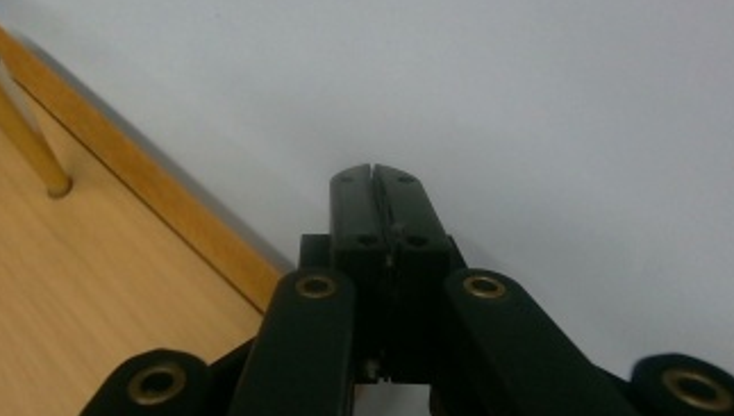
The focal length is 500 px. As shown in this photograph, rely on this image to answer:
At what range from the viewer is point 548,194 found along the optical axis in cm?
14.6

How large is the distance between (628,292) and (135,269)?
0.122 m

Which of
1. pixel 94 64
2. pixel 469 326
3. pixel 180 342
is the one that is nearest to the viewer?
pixel 469 326

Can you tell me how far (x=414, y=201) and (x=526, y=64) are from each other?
10.0 cm

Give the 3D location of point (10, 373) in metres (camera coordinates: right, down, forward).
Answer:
(-0.073, 0.034, 0.096)

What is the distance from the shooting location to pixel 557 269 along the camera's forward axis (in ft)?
0.447

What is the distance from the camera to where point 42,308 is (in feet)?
0.336

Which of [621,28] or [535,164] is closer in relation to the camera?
[535,164]

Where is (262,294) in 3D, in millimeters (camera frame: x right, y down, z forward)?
(-22, 18, 104)

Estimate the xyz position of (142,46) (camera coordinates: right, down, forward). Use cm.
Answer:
(-8.0, -5.8, 16.7)

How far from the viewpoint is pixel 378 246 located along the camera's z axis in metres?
0.079

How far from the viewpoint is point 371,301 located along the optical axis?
0.259 feet

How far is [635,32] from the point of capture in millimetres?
177

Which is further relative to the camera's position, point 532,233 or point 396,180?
point 532,233

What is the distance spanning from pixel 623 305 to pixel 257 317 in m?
0.093

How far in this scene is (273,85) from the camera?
0.529 ft

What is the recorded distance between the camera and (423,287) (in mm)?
79

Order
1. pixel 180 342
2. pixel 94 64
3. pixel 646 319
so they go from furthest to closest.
1. pixel 94 64
2. pixel 646 319
3. pixel 180 342

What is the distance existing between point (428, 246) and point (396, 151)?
76 mm

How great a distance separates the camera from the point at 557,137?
0.511 feet

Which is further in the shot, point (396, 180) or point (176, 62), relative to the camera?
point (176, 62)

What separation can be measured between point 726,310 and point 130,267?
0.478 ft

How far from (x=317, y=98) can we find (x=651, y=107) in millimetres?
106
